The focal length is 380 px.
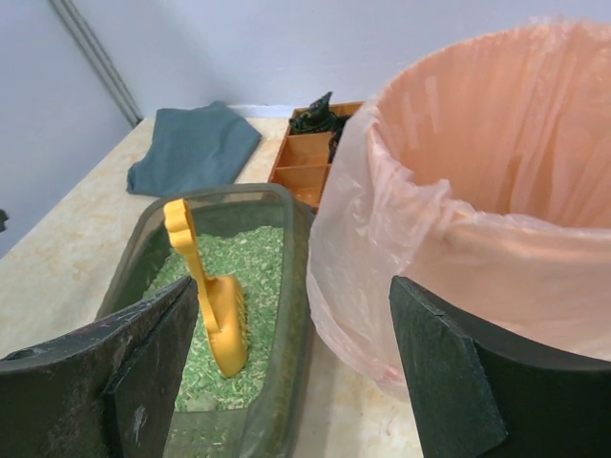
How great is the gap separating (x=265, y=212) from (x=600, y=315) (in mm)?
388

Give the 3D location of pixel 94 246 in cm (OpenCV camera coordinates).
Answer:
(-37.1, 2.5, 65.2)

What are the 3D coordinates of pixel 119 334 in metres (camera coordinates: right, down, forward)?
(-0.043, 0.024, 0.087)

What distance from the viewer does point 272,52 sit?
0.719 metres

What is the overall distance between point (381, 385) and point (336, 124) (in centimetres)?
42.5

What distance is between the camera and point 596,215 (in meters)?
0.321

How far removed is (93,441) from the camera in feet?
0.239

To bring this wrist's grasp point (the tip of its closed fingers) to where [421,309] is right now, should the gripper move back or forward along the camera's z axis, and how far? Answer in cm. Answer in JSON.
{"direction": "back", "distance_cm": 3.7}

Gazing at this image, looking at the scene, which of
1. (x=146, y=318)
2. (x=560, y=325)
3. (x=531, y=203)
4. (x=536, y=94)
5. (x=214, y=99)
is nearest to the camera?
(x=146, y=318)

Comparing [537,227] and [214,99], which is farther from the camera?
[214,99]

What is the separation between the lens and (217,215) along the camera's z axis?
53.9 centimetres

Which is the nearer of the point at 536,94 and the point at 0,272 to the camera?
the point at 536,94

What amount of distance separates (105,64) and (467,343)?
104.6cm

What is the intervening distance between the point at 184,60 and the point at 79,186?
35.6cm

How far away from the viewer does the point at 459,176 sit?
38.1 centimetres

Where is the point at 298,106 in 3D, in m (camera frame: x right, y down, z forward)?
(-0.015, -0.268, 0.797)

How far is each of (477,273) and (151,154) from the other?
27.84 inches

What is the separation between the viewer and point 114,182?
30.64 inches

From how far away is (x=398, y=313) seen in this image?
13.7 centimetres

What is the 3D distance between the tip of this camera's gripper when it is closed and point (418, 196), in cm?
9.9

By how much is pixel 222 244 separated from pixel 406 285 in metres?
0.461

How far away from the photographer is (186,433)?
0.329m

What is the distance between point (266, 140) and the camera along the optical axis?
74.3 centimetres

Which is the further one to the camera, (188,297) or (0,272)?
(0,272)

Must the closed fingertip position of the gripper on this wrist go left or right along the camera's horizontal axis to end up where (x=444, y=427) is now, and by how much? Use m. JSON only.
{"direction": "right", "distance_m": 0.040}

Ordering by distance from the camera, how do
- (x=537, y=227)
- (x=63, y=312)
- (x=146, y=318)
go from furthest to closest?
(x=63, y=312)
(x=537, y=227)
(x=146, y=318)

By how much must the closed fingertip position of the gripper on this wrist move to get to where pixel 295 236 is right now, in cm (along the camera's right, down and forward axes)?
(-0.7, -1.6, 26.8)
